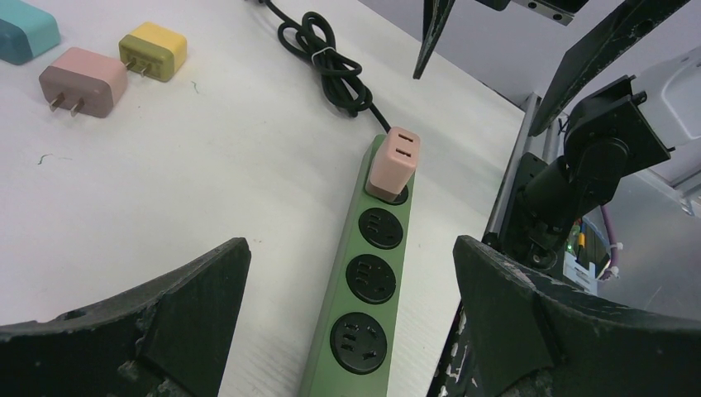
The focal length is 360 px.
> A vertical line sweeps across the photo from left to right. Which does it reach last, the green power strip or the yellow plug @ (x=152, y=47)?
the green power strip
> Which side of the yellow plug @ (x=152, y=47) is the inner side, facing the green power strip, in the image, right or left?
right
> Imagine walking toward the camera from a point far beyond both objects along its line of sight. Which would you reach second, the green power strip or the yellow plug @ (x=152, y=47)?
the green power strip
